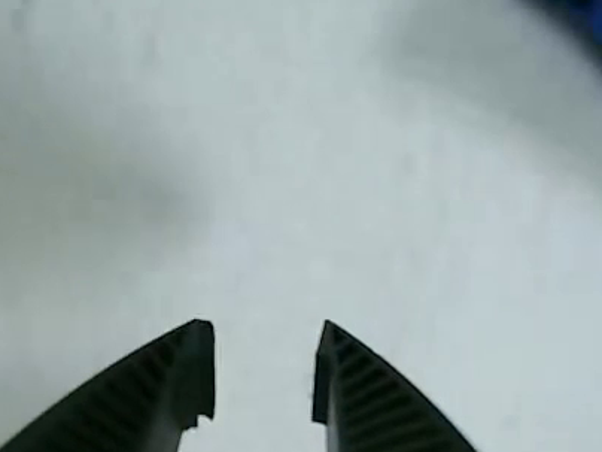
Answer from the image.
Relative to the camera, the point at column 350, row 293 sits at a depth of 178 mm.
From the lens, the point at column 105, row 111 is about 155 mm away.
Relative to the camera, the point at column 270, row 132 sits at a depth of 168 mm.
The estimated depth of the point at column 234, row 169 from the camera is 166 mm.
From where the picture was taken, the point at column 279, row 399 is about 173 mm away.
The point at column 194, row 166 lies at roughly 163 mm from the camera.
